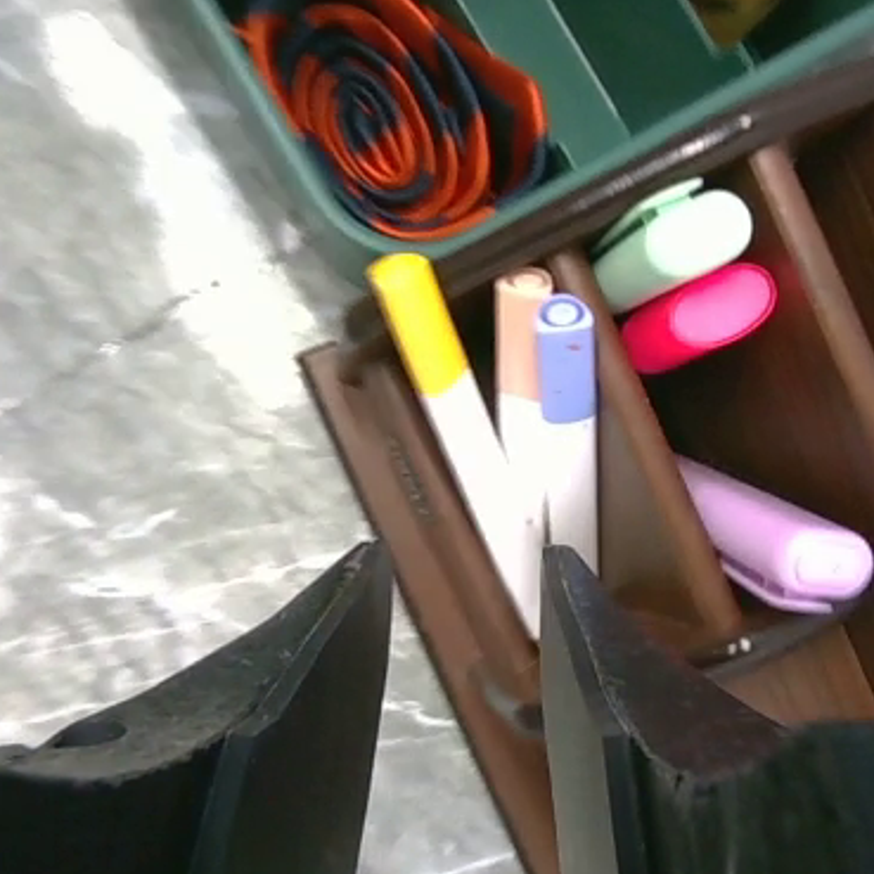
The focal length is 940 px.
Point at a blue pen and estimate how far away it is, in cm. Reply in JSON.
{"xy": [567, 325], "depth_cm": 19.8}
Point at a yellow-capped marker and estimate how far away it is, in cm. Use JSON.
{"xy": [406, 283], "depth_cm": 19.9}
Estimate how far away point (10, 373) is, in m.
0.284
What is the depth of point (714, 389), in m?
0.229
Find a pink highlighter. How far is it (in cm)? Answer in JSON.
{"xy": [716, 311], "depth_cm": 19.5}
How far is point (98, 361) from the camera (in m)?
0.289
